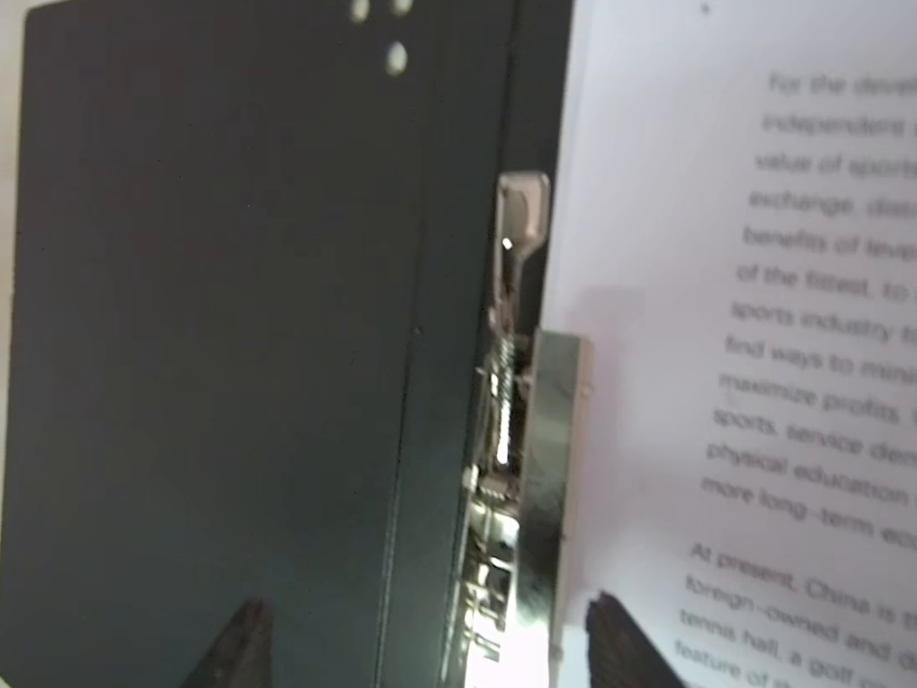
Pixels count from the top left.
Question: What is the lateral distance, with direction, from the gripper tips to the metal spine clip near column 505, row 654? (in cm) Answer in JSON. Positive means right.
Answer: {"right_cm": 2.1}

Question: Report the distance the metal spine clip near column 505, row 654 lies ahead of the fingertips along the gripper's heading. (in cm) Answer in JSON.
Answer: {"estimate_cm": 2.5}

